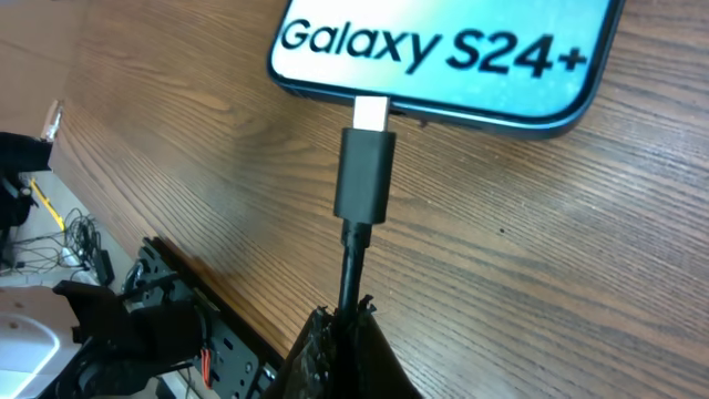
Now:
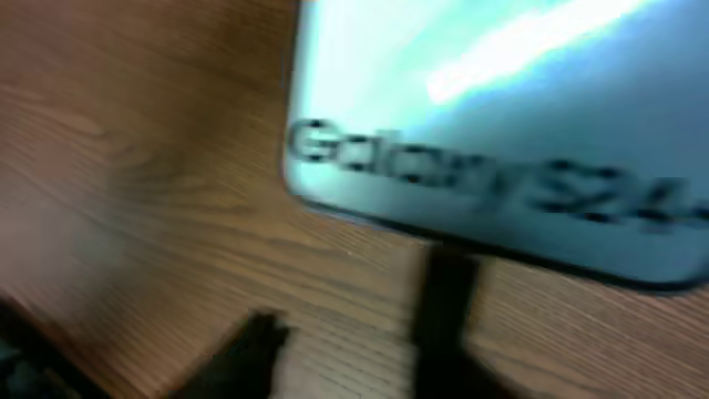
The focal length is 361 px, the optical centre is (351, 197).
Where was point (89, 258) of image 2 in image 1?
[220, 208]
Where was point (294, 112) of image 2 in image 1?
moved
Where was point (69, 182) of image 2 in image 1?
[205, 149]
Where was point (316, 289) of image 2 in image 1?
[399, 232]
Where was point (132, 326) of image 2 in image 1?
[252, 261]
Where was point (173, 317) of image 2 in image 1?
[283, 254]
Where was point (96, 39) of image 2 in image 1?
[224, 33]
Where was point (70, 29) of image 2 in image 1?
[205, 27]
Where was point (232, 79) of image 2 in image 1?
hidden
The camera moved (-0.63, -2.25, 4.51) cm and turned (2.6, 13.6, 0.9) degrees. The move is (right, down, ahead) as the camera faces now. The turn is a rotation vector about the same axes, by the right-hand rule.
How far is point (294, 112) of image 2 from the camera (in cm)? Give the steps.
Match in image 1: it moved, so can't triangulate
Depth by eye ≈ 7.2 cm
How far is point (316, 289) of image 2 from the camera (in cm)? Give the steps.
Match in image 1: (399, 232)
Lens distortion: small
With the camera's turn undone = (399, 232) rotated by (-2.6, -13.6, -0.9) degrees = (314, 248)
Disparity in y = 248 - 289 = -41 px
Pixels from centre = 248 - 197 = 51 px
Depth = (focal length × move down - pixels from centre × move ahead) / disparity = (361 × (-2.25) - 51 × 4.51) / (-41) = (-812.25 - 230.01) / (-41) = -1042.26 / (-41) = 25.4 cm
